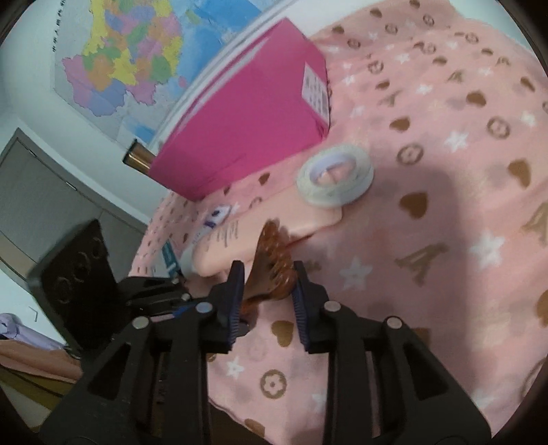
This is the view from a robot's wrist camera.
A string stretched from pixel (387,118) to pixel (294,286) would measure 6.1 inches.
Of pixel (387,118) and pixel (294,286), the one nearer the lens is pixel (294,286).
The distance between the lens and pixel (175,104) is 19.7 inches.
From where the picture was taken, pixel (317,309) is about 3.1 inches away.
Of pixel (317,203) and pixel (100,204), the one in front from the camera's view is pixel (317,203).
